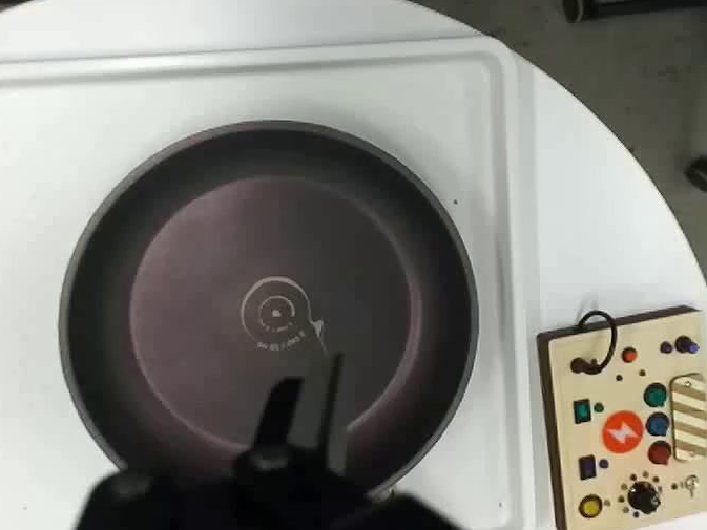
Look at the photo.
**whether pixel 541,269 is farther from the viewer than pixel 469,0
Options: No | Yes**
No

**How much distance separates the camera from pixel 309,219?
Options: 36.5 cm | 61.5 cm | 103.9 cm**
61.5 cm

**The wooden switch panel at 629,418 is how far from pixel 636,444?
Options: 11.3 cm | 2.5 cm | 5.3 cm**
2.5 cm

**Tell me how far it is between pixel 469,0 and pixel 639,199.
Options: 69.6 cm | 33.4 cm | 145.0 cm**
69.6 cm

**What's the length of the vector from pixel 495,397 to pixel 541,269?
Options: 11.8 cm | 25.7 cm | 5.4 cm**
11.8 cm

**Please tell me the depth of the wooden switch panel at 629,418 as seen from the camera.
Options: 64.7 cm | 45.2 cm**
64.7 cm

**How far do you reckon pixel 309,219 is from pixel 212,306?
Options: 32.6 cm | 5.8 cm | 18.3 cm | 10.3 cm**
10.3 cm

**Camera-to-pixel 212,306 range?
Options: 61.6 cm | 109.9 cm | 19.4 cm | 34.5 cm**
61.6 cm

